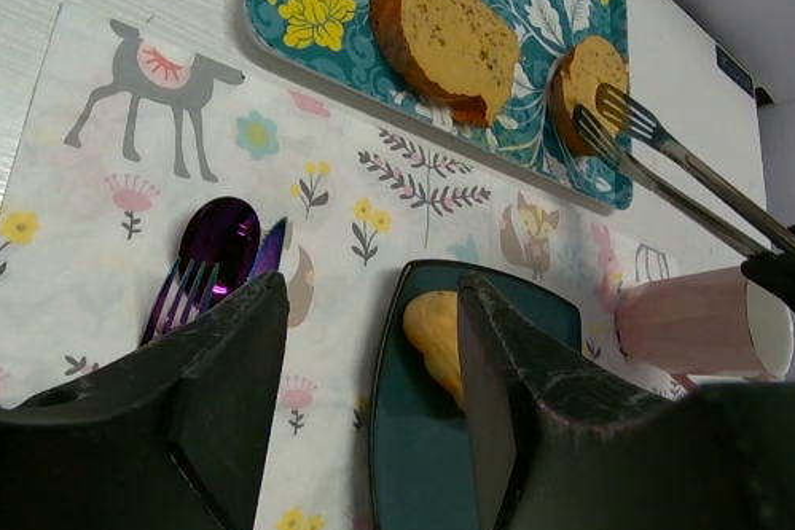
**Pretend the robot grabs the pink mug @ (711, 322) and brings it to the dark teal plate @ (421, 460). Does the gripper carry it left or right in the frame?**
left

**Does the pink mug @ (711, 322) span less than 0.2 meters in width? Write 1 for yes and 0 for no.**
1

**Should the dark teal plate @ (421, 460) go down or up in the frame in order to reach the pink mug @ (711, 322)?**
up

